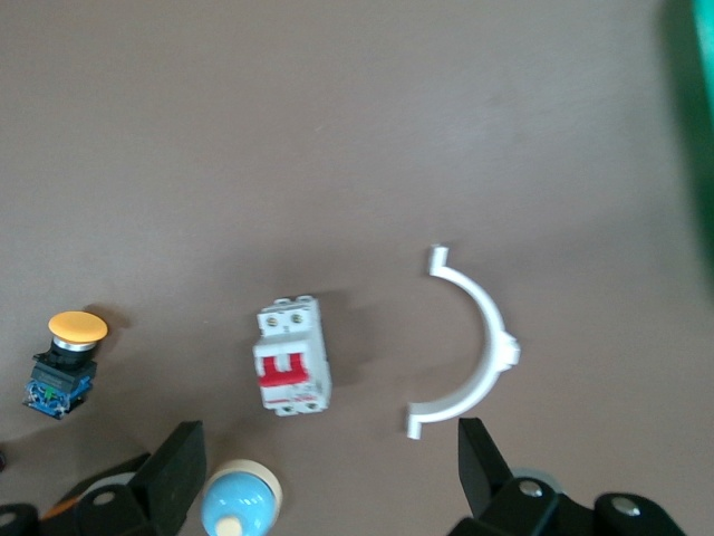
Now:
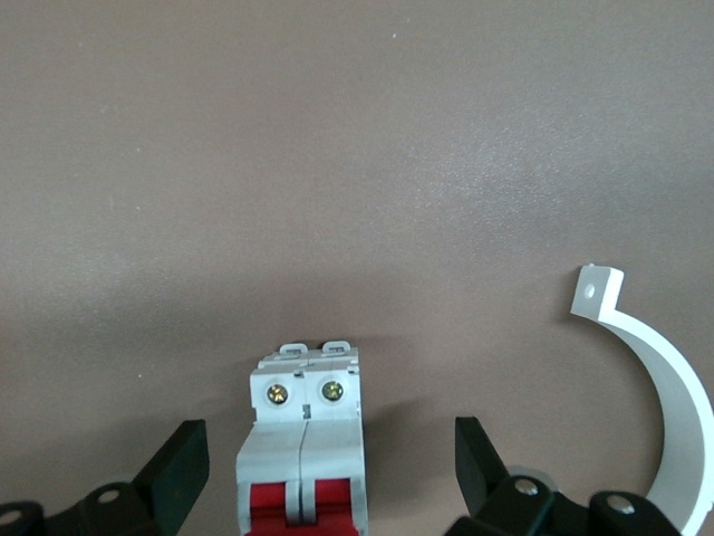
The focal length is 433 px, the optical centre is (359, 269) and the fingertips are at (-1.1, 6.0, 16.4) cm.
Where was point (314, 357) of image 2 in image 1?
[291, 304]
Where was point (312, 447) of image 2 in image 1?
[287, 341]
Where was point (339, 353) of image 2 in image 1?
[305, 301]
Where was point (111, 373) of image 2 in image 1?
[192, 318]
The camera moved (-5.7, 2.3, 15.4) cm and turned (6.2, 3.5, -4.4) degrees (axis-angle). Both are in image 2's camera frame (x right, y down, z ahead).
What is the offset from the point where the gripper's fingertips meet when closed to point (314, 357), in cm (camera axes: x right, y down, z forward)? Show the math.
In image 1: (291, 304)
Lens distortion: small
With the camera's turn undone = (291, 304) rotated by (-6.2, -3.5, 4.4) degrees = (258, 346)
Parallax in x = 258 - 314 = -56 px
Pixels from centre = 258 - 359 = -101 px
Depth = (focal length · move right - pixels from centre · move ahead) / parallax = (433 · (-5.7) - (-101) · 15.4) / (-56) = (-2468.1 - (-1555.4)) / (-56) = -912.7 / (-56) = 16.3 cm
Right of the camera = (x - centre x) · depth / focal length = (314 - 359) · 16.3 / 433 = -1.7 cm
Down from the camera = (y - centre y) · depth / focal length = (357 - 269) · 16.3 / 433 = 3.3 cm
From the fingertips = (right, down, depth) - fingertips = (-1.7, 3.3, 16.3) - (-1.1, 6.0, 16.4) = (-0.6, -2.7, -0.1) cm
If I closed now, would that point be between the fingertips? no
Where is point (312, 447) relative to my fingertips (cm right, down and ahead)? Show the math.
In image 1: (287, 341)
Lens distortion: small
With the camera's turn undone = (287, 341) rotated by (-6.2, -3.5, 4.4) degrees = (250, 384)
Parallax in y = 384 - 447 = -63 px
Pixels from centre = 384 - 269 = 115 px
Depth = (focal length · move down - pixels from centre · move ahead) / parallax = (433 · 2.3 - 115 · 15.4) / (-63) = (995.9 - 1771) / (-63) = -775.1 / (-63) = 12.3 cm
Right of the camera = (x - centre x) · depth / focal length = (312 - 359) · 12.3 / 433 = -1.3 cm
Down from the camera = (y - centre y) · depth / focal length = (447 - 269) · 12.3 / 433 = 5.1 cm
From the fingertips = (right, down, depth) - fingertips = (-1.3, 5.1, 12.3) - (-1.1, 6.0, 16.4) = (-0.2, -0.9, -4.1) cm
If I closed now, would that point be between the fingertips? maybe
